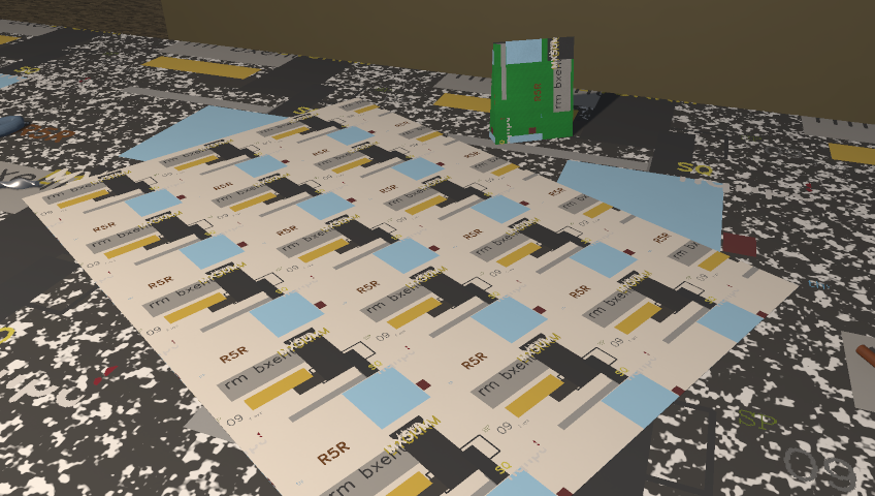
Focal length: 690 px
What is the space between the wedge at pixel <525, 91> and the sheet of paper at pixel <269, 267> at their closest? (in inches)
0.5 inches
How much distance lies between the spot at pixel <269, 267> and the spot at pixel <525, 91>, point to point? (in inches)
7.3 inches
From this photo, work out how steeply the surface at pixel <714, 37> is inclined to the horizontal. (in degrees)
90°
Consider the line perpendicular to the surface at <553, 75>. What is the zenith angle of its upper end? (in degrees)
78°
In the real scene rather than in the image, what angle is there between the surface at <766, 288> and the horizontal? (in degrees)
0°
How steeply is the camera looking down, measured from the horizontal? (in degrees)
33°
